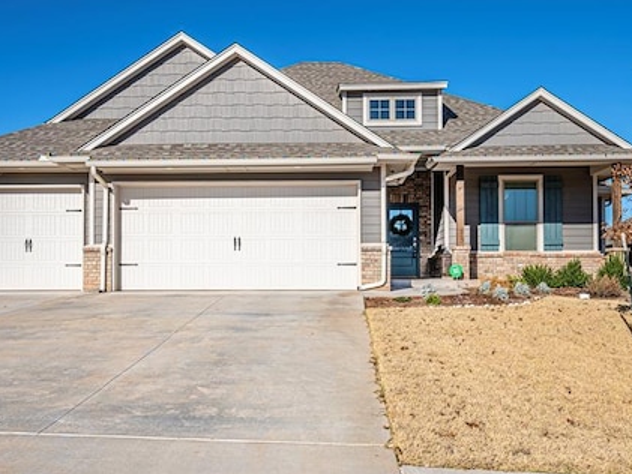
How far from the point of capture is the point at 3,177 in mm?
14489

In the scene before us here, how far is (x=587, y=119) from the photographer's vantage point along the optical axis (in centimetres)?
1626

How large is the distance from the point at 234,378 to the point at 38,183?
10.4 m

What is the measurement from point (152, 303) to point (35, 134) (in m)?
8.10

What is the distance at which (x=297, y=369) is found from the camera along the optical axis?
6682 mm

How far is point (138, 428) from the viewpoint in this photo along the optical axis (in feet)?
16.0

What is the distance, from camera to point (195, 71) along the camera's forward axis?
14.2 meters

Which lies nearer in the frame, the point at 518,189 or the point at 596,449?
the point at 596,449

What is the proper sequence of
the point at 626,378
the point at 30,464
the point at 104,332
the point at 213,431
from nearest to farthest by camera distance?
the point at 30,464, the point at 213,431, the point at 626,378, the point at 104,332

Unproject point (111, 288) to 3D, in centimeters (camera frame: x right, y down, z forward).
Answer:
(-474, 122, 1339)

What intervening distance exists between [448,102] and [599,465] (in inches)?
710

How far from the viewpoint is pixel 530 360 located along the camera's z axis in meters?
6.99

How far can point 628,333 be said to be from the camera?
826 centimetres

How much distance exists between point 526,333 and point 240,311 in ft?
16.2

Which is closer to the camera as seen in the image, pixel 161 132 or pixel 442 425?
pixel 442 425

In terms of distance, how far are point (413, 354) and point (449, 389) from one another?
4.14 ft

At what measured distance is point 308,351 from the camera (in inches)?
294

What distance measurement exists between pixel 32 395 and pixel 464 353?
4.97 meters

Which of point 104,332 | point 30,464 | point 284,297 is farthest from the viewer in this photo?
point 284,297

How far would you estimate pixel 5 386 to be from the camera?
604cm

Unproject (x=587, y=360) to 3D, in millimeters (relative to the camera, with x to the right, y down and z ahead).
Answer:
(3426, 1562, 7056)

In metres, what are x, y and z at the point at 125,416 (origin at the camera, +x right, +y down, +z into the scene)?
(-1.74, 1.64, 5.18)

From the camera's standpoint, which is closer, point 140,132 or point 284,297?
point 284,297
